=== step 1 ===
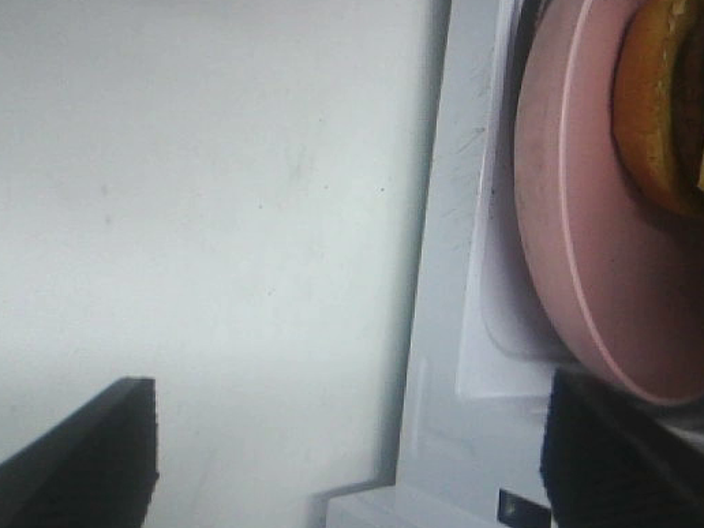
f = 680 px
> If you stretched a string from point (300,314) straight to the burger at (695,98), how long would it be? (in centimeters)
roughly 18.2 cm
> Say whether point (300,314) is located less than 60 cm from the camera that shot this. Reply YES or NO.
YES
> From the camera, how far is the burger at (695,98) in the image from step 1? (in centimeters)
roughly 27.6 cm
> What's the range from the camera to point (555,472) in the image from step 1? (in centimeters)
roughly 11.8 cm
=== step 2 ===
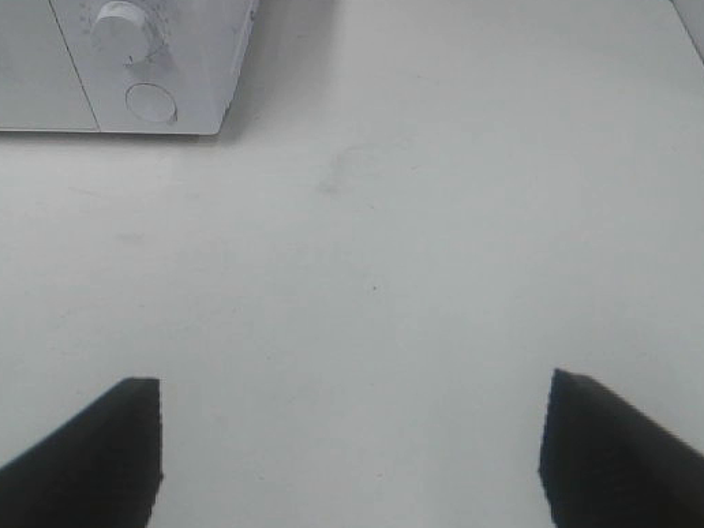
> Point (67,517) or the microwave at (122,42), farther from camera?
the microwave at (122,42)
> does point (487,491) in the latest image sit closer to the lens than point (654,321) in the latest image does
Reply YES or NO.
YES
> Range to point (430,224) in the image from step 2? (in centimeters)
roughly 48.0 cm
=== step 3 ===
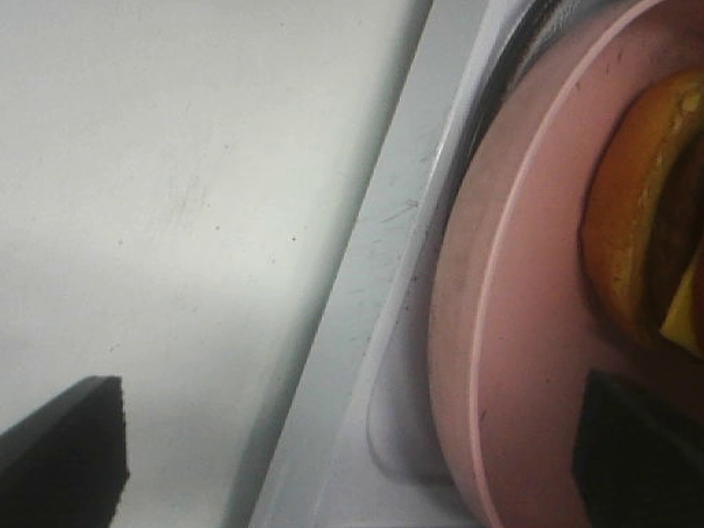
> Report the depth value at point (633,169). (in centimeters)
roughly 23.3 cm
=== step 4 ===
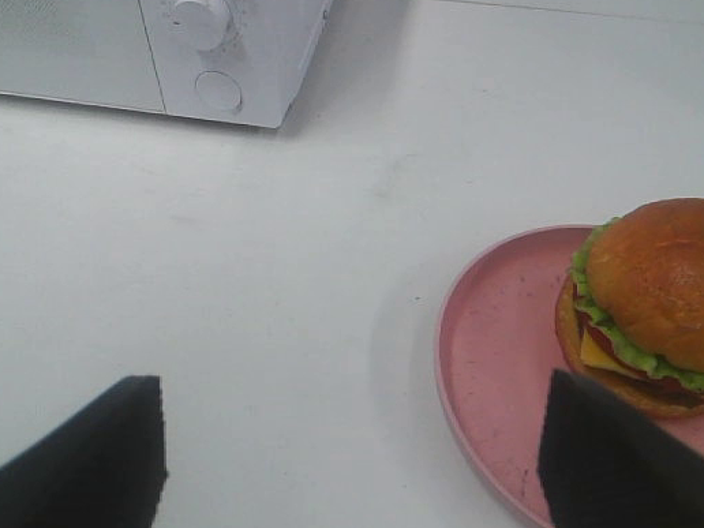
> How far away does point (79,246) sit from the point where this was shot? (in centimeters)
roughly 46.8 cm
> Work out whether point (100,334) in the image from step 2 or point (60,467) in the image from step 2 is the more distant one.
point (100,334) in the image from step 2
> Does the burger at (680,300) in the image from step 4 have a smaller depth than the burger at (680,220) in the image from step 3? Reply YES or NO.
NO
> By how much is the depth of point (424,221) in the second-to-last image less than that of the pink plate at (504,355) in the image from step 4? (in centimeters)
20.1 cm
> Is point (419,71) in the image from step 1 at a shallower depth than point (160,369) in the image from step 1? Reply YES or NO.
NO
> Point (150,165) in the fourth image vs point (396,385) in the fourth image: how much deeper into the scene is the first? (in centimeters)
roughly 11.8 cm
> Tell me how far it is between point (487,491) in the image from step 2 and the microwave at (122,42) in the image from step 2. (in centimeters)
roughly 35.2 cm
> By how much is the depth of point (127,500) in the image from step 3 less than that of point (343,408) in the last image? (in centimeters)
16.4 cm
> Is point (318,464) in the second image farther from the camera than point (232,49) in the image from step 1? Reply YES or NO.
YES
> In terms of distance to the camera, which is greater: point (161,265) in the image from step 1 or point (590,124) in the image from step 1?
point (590,124) in the image from step 1
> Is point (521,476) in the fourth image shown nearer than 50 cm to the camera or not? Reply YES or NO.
YES
